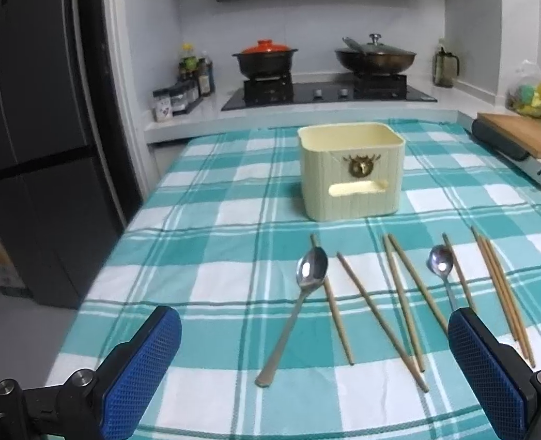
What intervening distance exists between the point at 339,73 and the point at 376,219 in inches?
43.54

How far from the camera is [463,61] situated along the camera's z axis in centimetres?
107.6

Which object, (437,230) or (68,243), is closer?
(437,230)

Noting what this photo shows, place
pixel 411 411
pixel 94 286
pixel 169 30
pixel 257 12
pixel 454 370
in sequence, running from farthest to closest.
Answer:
pixel 257 12
pixel 169 30
pixel 94 286
pixel 454 370
pixel 411 411

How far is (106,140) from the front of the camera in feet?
2.966

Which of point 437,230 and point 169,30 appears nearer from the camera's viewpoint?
point 437,230

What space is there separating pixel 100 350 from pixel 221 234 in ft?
0.859

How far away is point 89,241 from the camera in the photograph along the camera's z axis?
3.664ft

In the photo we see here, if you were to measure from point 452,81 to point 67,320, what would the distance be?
218.1 cm

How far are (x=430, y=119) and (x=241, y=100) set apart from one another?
0.668 metres

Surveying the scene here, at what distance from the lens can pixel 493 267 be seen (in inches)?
14.09

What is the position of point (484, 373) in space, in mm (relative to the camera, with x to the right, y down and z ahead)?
(61, 46, 70)

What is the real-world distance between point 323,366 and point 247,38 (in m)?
1.404

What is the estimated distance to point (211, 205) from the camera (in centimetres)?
59.5

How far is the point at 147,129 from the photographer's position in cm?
95.5

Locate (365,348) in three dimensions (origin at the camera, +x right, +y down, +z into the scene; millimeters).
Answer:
(95, 134, 302)

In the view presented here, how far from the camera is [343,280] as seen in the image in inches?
15.42

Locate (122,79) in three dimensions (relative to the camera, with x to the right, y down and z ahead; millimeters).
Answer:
(-450, -407, 806)

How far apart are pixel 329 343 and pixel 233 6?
1430mm

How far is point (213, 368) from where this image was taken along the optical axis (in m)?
0.305

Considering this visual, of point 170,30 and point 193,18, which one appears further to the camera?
point 193,18

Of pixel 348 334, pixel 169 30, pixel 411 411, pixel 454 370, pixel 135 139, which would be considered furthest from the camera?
pixel 169 30

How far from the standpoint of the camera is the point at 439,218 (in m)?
0.477
